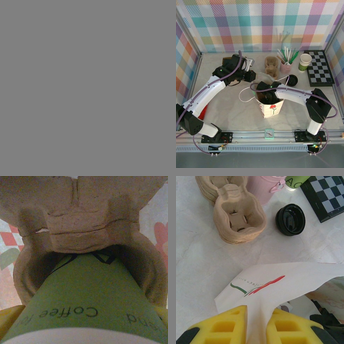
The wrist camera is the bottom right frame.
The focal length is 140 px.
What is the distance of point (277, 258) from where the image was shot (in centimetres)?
40.1

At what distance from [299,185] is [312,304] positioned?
398mm

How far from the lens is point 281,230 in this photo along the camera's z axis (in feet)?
1.326

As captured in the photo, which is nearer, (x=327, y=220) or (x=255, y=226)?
(x=255, y=226)

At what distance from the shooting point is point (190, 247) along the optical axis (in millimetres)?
317

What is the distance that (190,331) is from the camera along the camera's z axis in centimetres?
5.9

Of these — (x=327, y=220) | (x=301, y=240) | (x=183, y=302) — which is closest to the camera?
(x=183, y=302)

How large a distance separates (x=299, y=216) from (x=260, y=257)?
0.177 meters

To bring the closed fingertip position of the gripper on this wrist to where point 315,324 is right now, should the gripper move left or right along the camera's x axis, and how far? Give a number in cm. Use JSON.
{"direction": "right", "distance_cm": 3.0}

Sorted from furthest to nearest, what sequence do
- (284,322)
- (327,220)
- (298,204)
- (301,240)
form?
(327,220) > (298,204) > (301,240) > (284,322)

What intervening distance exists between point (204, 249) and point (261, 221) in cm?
15.4

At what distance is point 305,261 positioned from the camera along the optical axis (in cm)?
43.9

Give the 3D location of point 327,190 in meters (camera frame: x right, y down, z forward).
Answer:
(0.238, -0.246, 0.497)

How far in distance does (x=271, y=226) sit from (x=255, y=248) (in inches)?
3.58

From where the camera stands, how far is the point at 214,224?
35.2cm

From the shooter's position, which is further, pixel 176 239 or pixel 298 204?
pixel 298 204

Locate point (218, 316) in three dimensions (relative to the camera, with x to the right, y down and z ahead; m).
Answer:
(-0.022, 0.030, 0.072)

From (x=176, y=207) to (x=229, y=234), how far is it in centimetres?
17.2

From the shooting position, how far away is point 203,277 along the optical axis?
1.026 feet

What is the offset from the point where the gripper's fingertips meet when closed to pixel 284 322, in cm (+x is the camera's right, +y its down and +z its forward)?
(1.6, -0.4, -2.2)

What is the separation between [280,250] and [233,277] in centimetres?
16.0

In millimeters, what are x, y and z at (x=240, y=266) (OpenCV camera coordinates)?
(-50, 18, 353)

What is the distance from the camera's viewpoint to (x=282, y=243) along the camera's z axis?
1.381 feet

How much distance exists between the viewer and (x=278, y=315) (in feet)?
0.242

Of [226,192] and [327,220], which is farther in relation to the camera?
[327,220]

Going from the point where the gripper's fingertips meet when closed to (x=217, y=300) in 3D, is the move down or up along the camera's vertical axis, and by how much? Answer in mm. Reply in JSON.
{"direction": "down", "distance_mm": 54}

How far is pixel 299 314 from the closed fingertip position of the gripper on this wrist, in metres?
0.223
